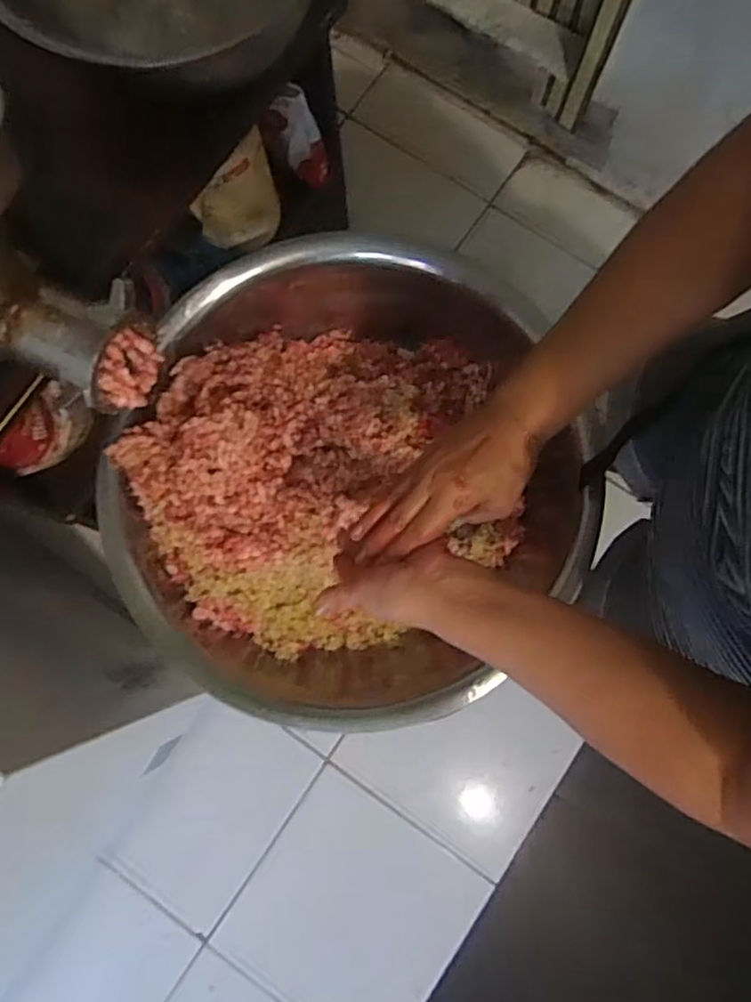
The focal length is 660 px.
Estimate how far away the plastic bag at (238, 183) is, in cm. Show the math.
Edges: (257, 126), (221, 249)
Actual size ≈ 17.7 cm
Size in the image = √((257 - 221)² + (249 - 126)²) = 128 px
Distance from the camera = focal length × actual size / size in the image = 660 × 17.7 / 128 = 91.3 cm
